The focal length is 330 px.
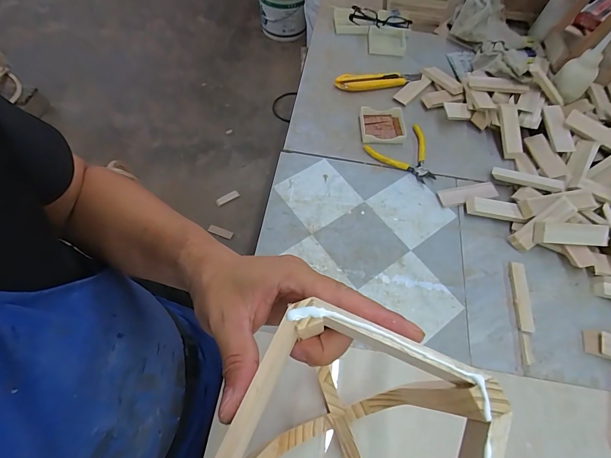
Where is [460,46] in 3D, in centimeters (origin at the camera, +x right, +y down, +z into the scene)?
(32.7, -38.6, 70.2)

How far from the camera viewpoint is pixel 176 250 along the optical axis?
0.886 feet

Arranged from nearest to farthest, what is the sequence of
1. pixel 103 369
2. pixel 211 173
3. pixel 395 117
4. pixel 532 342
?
1. pixel 103 369
2. pixel 532 342
3. pixel 395 117
4. pixel 211 173

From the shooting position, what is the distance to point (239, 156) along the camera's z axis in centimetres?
147.4

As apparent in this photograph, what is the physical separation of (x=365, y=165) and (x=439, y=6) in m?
0.465

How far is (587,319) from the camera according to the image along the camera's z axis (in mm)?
454

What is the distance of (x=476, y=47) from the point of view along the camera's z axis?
0.685m

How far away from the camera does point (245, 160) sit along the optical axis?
4.863ft

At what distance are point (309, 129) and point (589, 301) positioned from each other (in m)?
0.497

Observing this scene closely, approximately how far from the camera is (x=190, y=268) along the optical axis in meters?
0.253

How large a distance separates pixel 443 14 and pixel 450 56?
11.8 cm

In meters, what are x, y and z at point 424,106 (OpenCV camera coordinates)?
(0.220, -0.228, 0.615)

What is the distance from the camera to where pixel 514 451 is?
37.2 cm

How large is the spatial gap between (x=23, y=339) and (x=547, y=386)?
1.735 feet

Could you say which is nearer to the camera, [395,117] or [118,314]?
[118,314]

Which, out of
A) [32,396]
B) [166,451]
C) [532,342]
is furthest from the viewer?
[532,342]

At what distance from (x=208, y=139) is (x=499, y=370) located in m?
1.358

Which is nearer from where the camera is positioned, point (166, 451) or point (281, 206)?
point (166, 451)

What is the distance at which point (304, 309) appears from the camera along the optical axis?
18.4cm

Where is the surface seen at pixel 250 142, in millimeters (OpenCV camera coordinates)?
(-240, -381, 1459)

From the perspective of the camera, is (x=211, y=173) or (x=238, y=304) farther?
(x=211, y=173)

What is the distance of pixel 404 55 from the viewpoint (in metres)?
0.671

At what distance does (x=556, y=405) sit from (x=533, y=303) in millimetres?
125
